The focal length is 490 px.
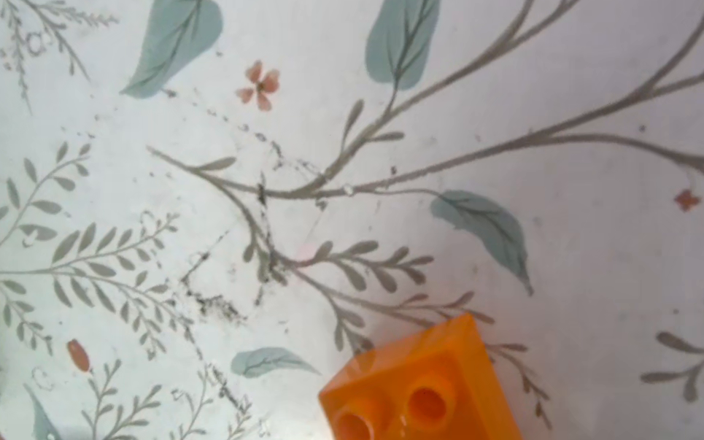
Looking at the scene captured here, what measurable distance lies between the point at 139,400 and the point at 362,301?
0.076 metres

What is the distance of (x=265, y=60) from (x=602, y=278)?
0.090m

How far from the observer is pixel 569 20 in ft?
0.304

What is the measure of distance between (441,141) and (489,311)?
37 millimetres

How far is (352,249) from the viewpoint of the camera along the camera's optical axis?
0.118m

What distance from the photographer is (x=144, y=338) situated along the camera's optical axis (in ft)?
0.483

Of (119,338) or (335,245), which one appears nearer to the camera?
(335,245)

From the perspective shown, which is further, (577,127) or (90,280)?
(90,280)

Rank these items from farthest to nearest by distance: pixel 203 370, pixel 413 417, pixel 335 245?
pixel 203 370
pixel 335 245
pixel 413 417

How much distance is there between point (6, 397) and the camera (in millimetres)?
173

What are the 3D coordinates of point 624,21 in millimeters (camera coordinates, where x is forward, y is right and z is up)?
(89, 54, 36)

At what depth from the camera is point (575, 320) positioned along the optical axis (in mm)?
99

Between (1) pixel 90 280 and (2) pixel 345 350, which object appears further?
(1) pixel 90 280

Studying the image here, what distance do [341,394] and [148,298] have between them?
72 mm

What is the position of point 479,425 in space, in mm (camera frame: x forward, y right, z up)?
(86, 24, -35)

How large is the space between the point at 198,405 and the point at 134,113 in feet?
0.246

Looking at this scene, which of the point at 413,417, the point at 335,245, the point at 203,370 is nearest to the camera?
the point at 413,417

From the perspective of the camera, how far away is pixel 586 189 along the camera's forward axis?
0.312 ft

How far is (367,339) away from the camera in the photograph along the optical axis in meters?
0.119

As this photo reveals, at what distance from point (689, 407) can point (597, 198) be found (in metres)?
0.045

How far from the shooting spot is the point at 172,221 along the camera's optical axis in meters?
0.138

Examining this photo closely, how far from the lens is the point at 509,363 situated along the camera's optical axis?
106 mm

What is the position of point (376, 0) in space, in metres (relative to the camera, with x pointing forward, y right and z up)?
(0.108, 0.006, 0.045)
